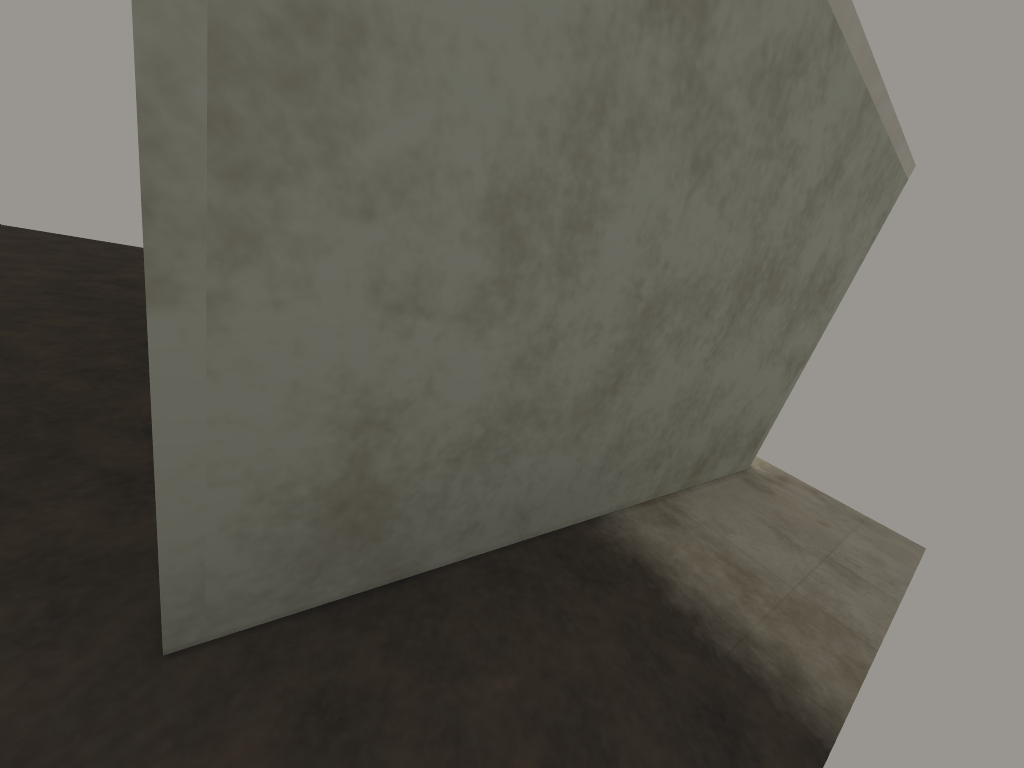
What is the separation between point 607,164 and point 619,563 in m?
1.91

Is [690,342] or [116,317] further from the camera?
[116,317]

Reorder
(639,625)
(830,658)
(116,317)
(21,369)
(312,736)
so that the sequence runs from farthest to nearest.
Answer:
(116,317), (21,369), (830,658), (639,625), (312,736)

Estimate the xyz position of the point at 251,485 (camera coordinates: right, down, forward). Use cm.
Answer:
(-74.9, 29.2, 110.6)

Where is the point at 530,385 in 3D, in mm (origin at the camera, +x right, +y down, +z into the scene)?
(76, 6, 1584)

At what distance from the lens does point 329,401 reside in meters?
1.13

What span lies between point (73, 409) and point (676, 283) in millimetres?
3216

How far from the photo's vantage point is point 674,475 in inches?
112.63

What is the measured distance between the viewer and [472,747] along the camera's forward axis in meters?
1.17

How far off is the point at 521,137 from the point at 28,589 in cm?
210.5

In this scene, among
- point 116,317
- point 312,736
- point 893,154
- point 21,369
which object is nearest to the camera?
point 312,736

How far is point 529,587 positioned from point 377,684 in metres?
0.74

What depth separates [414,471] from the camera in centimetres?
142.7

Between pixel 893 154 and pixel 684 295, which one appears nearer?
pixel 684 295

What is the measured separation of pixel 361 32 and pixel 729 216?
1735 millimetres

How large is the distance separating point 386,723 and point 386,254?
138.5cm

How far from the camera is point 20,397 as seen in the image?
2041mm

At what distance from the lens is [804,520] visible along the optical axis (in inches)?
123.92

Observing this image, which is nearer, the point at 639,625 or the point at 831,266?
the point at 639,625

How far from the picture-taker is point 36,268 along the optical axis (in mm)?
3759

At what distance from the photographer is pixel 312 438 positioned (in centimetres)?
115.0

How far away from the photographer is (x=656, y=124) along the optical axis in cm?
138.3

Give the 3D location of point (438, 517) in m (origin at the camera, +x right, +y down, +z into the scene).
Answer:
(-0.307, 0.557, 1.605)
